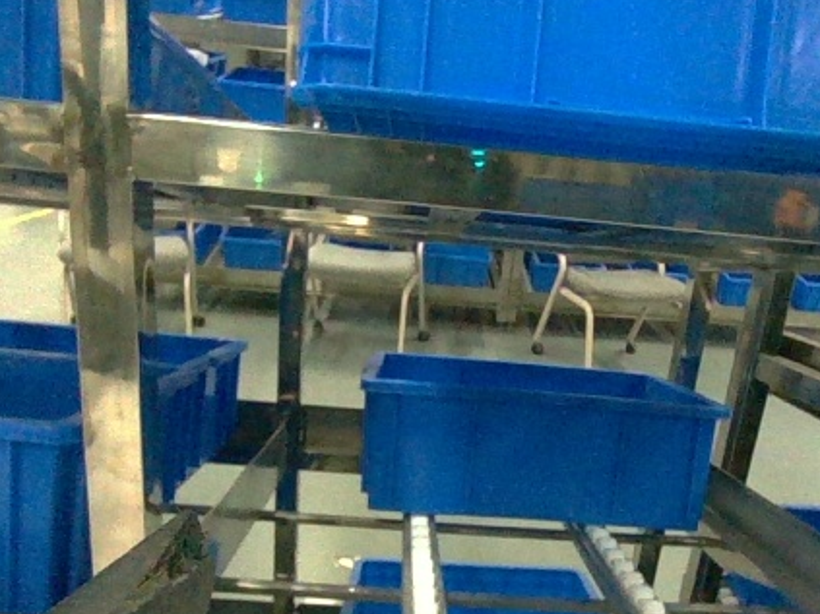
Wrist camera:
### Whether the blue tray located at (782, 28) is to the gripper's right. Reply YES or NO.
YES

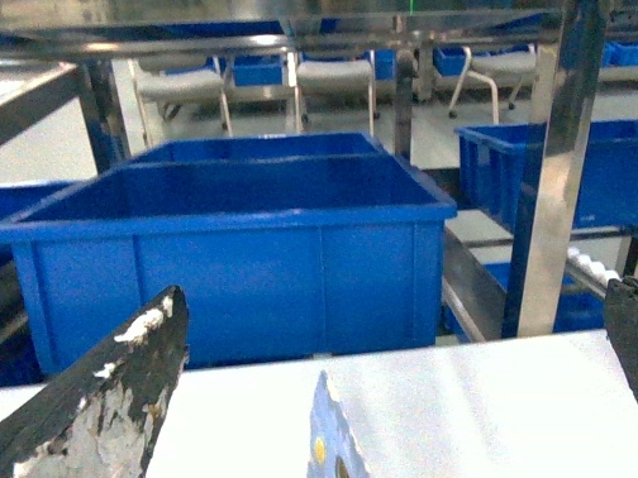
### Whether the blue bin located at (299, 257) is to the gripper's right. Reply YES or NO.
NO

